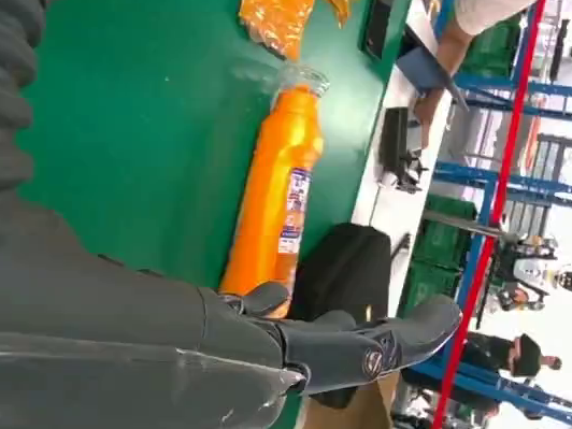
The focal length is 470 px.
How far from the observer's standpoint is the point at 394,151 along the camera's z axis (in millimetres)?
920

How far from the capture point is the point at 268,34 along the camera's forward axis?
0.529m

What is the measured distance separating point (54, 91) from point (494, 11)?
0.963 meters

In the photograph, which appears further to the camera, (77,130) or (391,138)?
(391,138)

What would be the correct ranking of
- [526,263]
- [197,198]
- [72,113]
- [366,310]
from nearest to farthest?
1. [72,113]
2. [197,198]
3. [366,310]
4. [526,263]

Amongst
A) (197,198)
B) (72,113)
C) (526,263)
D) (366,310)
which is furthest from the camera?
(526,263)

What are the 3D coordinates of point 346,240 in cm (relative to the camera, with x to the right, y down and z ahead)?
(10.0, 4.1, 74.7)

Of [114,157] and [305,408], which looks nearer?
[114,157]

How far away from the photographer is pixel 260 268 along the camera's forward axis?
53.1 cm

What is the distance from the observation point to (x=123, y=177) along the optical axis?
1.376ft

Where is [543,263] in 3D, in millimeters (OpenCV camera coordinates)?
(2354, 456, 3979)

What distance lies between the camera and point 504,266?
4.122 meters

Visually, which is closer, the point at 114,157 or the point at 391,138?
the point at 114,157

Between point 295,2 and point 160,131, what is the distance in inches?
9.68

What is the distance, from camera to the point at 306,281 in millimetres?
699

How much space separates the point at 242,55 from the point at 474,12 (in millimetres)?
743

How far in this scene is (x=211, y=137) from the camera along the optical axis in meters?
0.502

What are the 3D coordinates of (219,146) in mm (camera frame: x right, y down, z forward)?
(-69, -74, 516)

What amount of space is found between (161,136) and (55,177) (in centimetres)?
10.6

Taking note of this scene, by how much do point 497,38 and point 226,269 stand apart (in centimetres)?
280.3

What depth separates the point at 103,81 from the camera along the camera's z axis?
381 millimetres

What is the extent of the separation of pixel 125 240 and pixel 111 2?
0.648ft

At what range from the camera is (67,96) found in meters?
0.360
